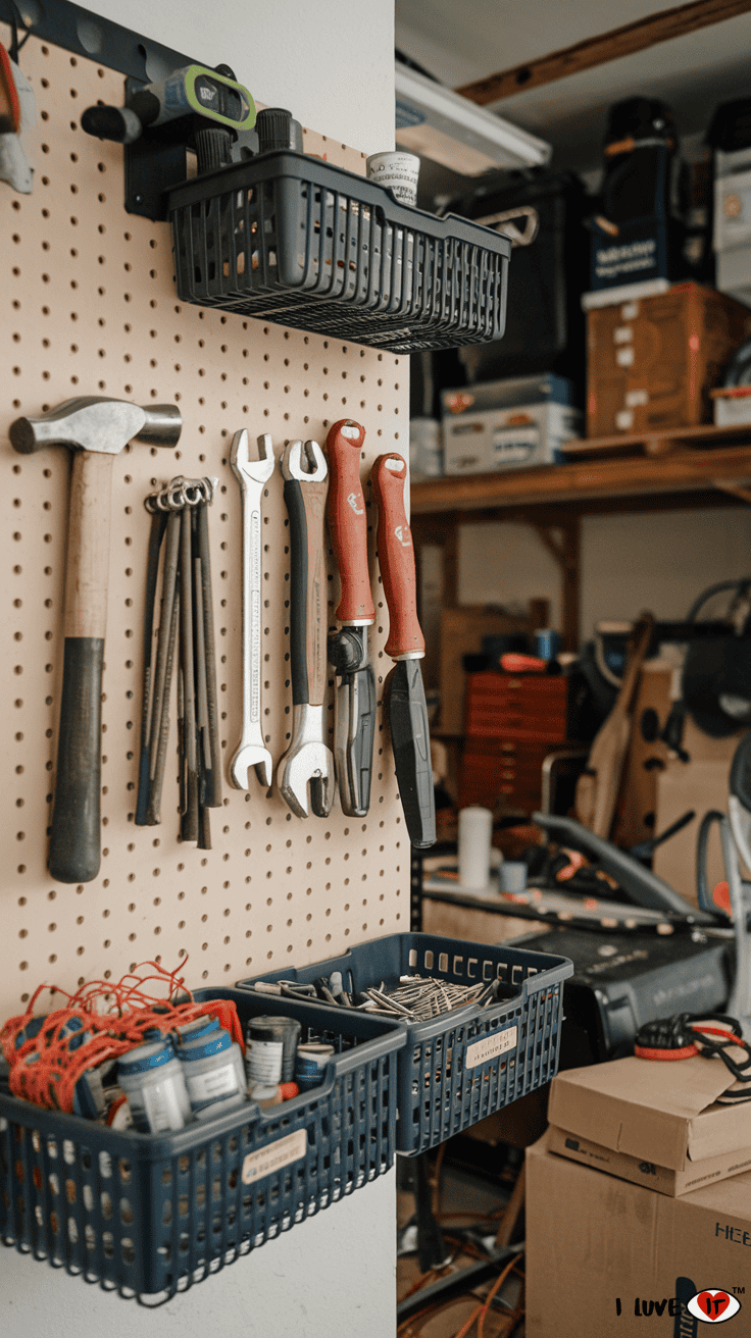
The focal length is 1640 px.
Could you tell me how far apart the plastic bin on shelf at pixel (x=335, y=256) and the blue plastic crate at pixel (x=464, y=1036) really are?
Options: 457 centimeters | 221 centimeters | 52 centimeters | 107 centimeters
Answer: 52 centimeters
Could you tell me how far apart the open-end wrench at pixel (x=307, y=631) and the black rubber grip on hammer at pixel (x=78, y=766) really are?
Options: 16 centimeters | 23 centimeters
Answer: 23 centimeters
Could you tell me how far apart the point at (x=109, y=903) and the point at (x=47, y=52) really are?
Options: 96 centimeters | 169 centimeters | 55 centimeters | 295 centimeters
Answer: 55 centimeters
